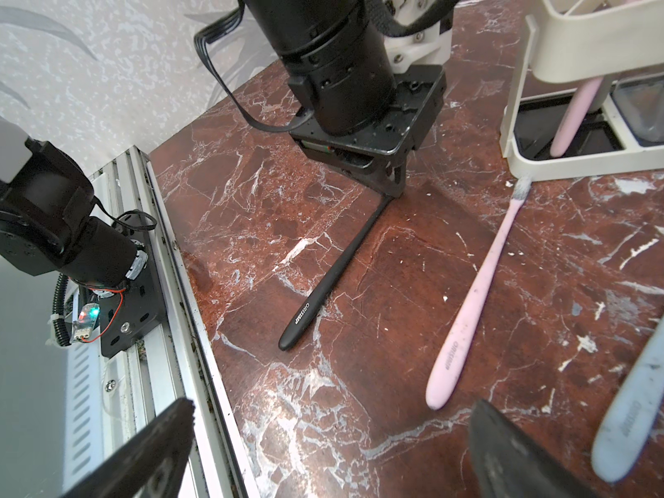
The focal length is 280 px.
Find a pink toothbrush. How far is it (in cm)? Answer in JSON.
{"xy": [452, 355], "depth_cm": 18.2}
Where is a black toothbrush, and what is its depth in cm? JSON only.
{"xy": [306, 313], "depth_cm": 23.4}
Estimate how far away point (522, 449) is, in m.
0.071
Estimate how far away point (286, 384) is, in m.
0.216
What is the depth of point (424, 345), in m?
0.198
